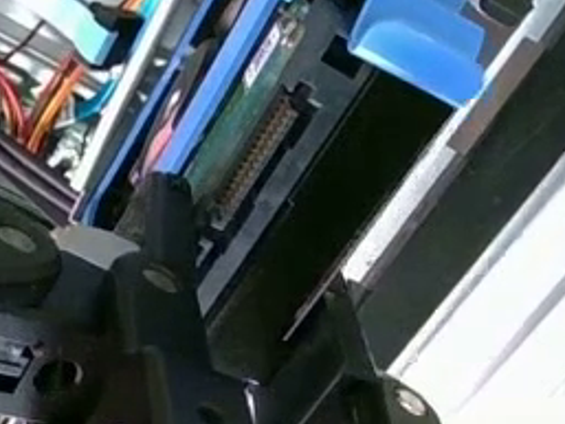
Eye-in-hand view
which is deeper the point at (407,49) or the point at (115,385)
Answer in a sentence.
The point at (407,49) is more distant.

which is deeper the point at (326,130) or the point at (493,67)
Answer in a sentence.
The point at (493,67) is more distant.

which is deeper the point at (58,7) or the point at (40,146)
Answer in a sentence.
The point at (40,146) is more distant.

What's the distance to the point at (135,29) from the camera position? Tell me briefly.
Looks like 202 millimeters.

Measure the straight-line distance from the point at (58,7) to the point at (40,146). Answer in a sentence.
My estimate is 135 millimeters.

